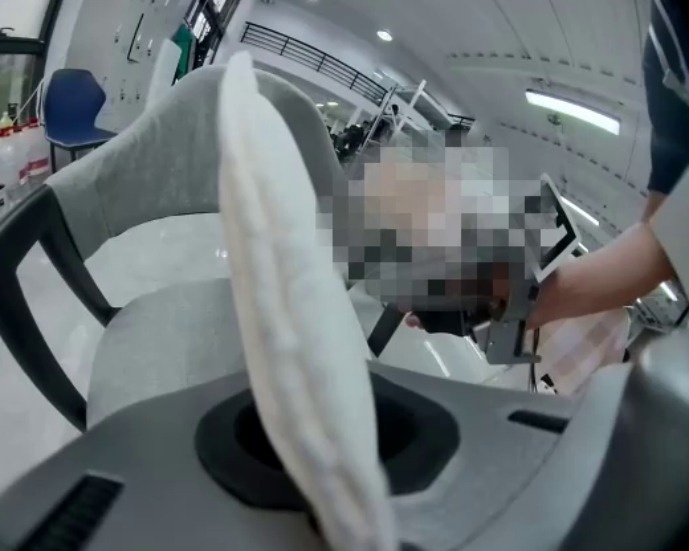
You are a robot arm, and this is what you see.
**Depth of the spot at 504,296 from the viewer? No need to be exact. Spell it out.**
Five inches

**Range to the spot at 195,207? No need to be exact. Spell it out.**
Eleven inches

**distance the spot at 504,296 and the spot at 155,244
No need to be exact. Spell it out.**
Seventeen inches

**Measure the spot at 273,98 to the spot at 386,123, straight line. No need to be exact. Spell it out.**
One hundred twenty-four inches

**between the spot at 334,178 and the spot at 386,123 which is further from camera**
The spot at 386,123

**Measure the spot at 195,207 to the spot at 288,114, straight line. No need to be exact. Spell it out.**
Ten inches

